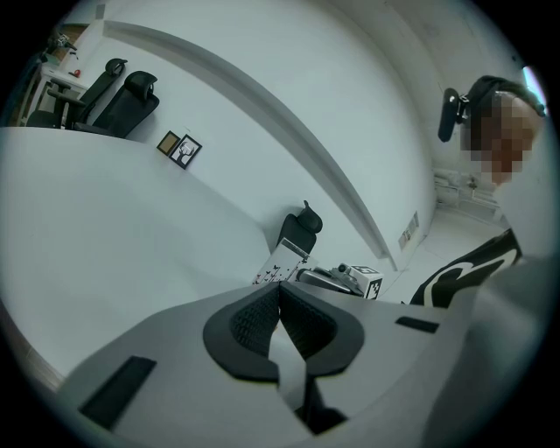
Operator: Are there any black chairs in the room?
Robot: Yes, there are black office chairs near the wall.
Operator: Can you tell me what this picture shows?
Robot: A fisheye view from behind a dark gripper shows a white room with a pale table, black office chairs, a few items near the table's edge, and a person wearing a head-mounted device on the right.
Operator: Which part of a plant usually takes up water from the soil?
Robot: The roots
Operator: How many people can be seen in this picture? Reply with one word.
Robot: One
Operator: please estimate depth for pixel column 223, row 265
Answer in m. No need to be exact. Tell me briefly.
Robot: Roughly 0.35 metres.
